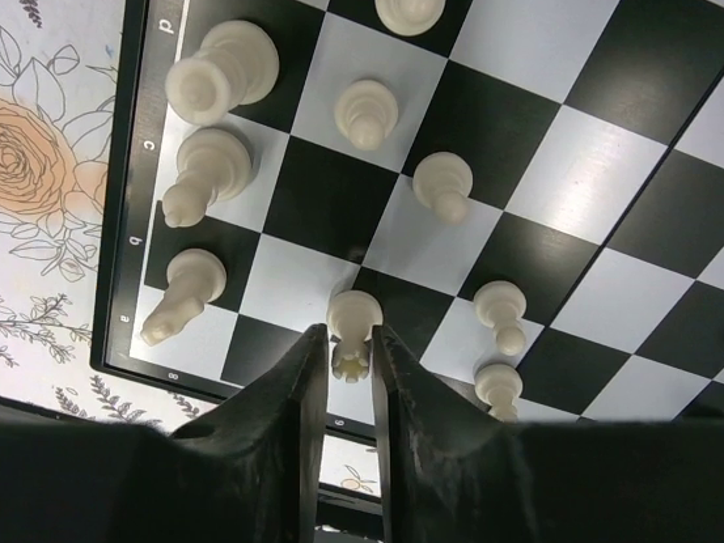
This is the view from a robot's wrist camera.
the spot at (337, 240) depth from viewpoint (centimeters)	15.3
range to the spot at (682, 343) (centimeters)	16.9
camera depth of the spot at (669, 54) (centimeters)	12.4
deeper object, the spot at (669, 360) vs the spot at (451, 157)	spot at (669, 360)
the spot at (669, 360) ↔ the spot at (144, 274) distance (centimeters)	17.5
distance from camera to the spot at (183, 469) (centimeters)	4.2
distance from the spot at (682, 343) to the spot at (337, 240) (centimeters)	11.8
